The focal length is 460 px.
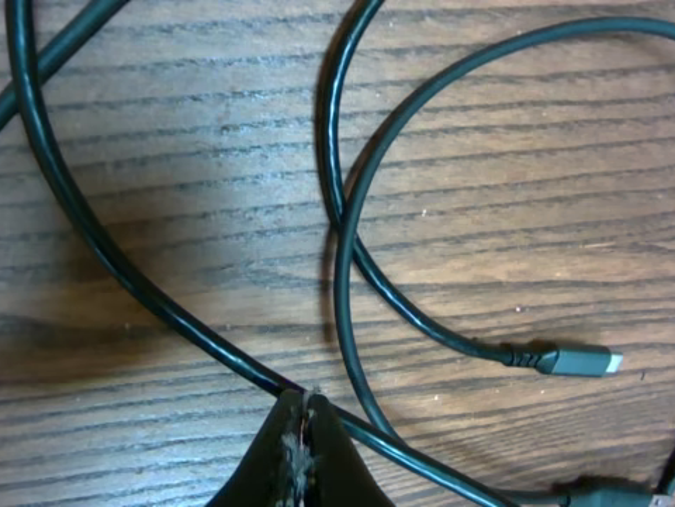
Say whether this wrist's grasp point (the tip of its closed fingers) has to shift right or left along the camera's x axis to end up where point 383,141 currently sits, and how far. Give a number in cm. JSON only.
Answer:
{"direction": "right", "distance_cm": 1.9}

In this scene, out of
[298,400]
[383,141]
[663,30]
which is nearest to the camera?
[298,400]

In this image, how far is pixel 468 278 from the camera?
0.139 metres

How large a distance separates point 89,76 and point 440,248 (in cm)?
10.0

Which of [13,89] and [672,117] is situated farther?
[672,117]

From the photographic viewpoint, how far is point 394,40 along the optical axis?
0.122 m

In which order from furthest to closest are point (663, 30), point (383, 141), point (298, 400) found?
point (663, 30), point (383, 141), point (298, 400)

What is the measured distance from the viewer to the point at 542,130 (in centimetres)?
14.2

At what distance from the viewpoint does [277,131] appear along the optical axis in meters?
0.114

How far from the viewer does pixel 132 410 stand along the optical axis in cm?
10.9

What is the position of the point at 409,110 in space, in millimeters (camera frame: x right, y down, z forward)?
(19, -38, 123)

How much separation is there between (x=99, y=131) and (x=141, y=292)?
0.037 metres

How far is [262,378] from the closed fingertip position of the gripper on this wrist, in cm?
2.1

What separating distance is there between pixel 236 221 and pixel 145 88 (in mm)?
37

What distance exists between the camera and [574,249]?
6.01 inches

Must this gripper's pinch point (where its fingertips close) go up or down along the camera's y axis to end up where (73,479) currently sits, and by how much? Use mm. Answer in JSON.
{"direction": "down", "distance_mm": 21}

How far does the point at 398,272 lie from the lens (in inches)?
5.14

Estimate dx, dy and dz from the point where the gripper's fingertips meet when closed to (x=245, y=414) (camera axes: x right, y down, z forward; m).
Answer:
(-0.018, 0.009, 0.024)

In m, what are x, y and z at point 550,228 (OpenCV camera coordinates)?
(0.067, -0.008, 0.148)

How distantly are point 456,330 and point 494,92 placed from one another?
2.78 inches

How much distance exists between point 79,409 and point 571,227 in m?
0.151

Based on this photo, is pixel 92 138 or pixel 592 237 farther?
pixel 592 237

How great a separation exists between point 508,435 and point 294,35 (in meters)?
0.137

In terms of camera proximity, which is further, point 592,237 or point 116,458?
point 592,237

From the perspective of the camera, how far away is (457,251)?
0.448 feet

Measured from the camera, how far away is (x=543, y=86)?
14.1 centimetres

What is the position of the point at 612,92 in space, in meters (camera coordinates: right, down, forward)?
(0.088, -0.051, 0.150)
